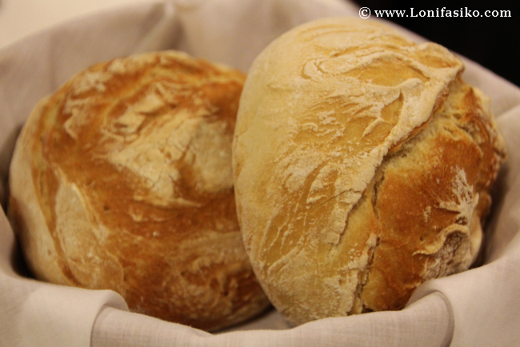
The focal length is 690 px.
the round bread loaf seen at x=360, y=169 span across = 4.9 inches
